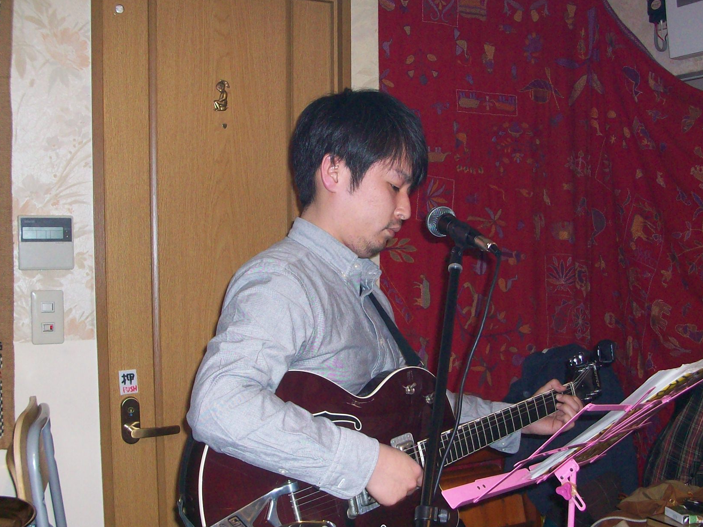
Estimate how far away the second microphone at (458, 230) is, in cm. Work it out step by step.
Edge pixels: (434, 208), (496, 255)
Real size across the line of sight ≈ 12.2 cm
Size in the image = √((496 - 434)² + (255 - 208)²) = 78 px
Focal length ≈ 860 px
Depth = focal length · real size / size in the image = 860 · 12.2 / 78 = 134.5 cm
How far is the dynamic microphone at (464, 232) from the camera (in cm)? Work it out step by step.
Edge pixels: (435, 208), (496, 255)
Real size across the line of sight ≈ 12.1 cm
Size in the image = √((496 - 435)² + (255 - 208)²) = 77 px
Depth = focal length · real size / size in the image = 860 · 12.1 / 77 = 135.1 cm
